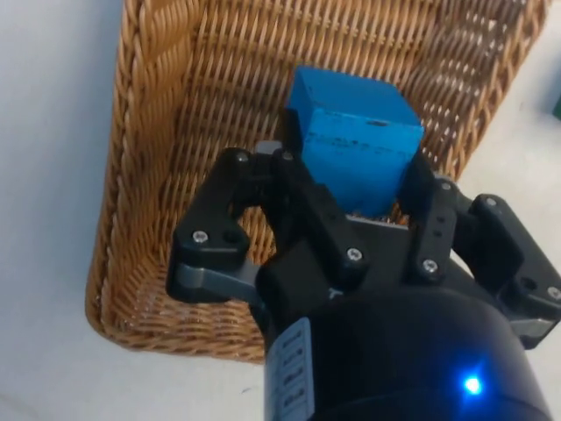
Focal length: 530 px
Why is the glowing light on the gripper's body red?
The glowing light is actually blue, not red.
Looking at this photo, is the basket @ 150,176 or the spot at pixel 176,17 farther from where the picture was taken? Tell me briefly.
The more distant is the basket @ 150,176.
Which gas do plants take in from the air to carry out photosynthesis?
Plants take in carbon dioxide for photosynthesis.
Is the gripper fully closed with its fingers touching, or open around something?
Open around an object
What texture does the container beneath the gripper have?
It has a woven texture made of interlaced strands.
